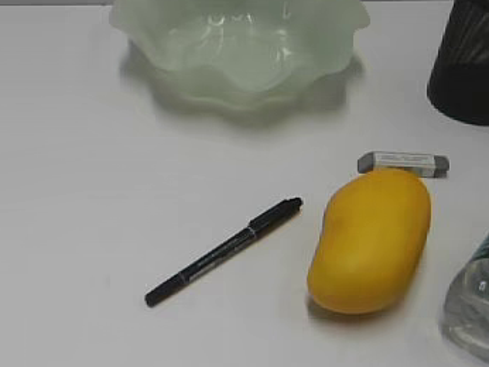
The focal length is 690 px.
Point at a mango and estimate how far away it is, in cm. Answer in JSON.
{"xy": [370, 240], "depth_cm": 41.4}
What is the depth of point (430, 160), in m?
0.522
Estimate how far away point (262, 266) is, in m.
0.467
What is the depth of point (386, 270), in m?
0.409
